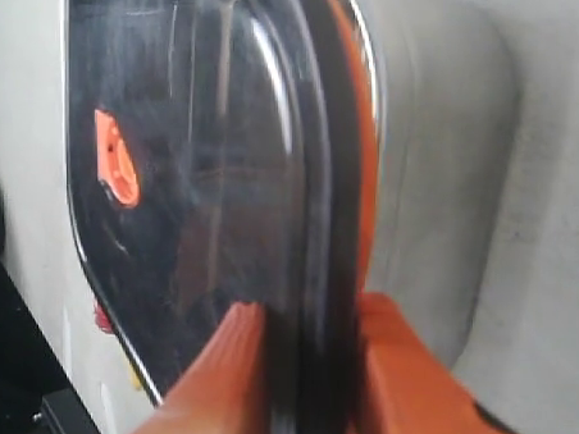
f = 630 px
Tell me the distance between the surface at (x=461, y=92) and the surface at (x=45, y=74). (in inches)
20.1
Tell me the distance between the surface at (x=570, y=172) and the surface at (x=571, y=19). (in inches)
1.5
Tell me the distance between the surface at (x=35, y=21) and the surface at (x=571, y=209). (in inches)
21.7
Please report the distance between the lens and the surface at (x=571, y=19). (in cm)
15.5
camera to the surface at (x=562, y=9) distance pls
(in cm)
15.6
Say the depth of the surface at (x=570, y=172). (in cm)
16.1
